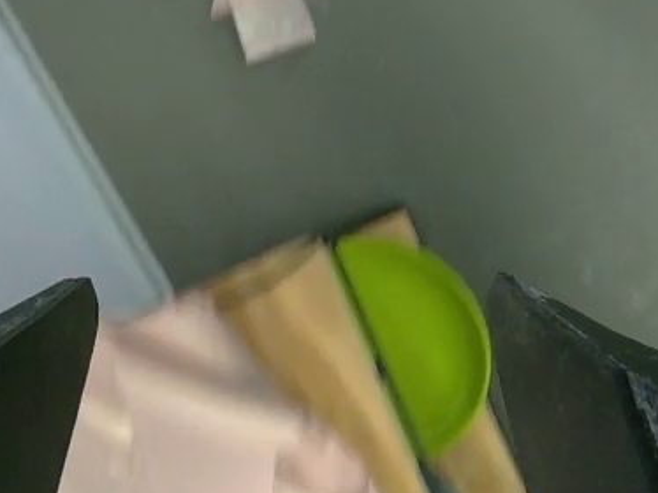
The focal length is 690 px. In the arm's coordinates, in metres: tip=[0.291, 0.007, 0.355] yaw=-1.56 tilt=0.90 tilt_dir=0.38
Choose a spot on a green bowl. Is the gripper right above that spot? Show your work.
Green bowl: pixel (424, 319)
Where the gripper would land: (504, 212)
Offset right in the picture ≈ -0.047 m
Offset up in the picture ≈ -0.070 m
Picture right, in the arm's axes = (cos(yaw), sin(yaw)) = (cos(-1.56), sin(-1.56)) = (0.011, -1.000)
Picture up, in the arm's axes = (-sin(yaw), cos(yaw)) = (1.000, 0.011)
Move = offset right × picture right + offset up × picture up = -0.047 × (0.011, -1.000) + (-0.070) × (1.000, 0.011) = (-0.071, 0.046) m
Target = tip + move = (0.291, 0.007) + (-0.071, 0.046) = (0.220, 0.053) m
Length of the move = √((-0.071)² + 0.046²) = 0.085 m
Lined up (within 0.02 m)? 0.085 ≥ 0.02, so no
